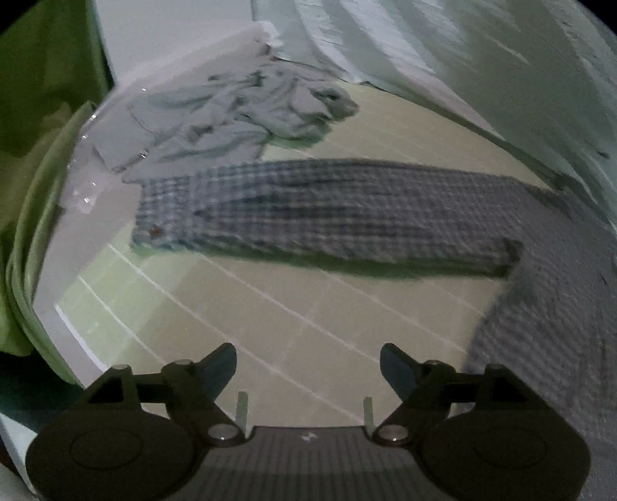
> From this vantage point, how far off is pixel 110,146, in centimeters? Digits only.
31.1
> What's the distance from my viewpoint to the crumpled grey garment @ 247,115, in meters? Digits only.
0.333
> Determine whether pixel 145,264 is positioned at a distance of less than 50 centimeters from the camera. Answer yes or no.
yes
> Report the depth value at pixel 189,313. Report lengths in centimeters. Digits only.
22.0
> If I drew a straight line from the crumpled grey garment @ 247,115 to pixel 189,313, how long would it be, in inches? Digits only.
10.6
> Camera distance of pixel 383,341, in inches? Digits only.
8.7
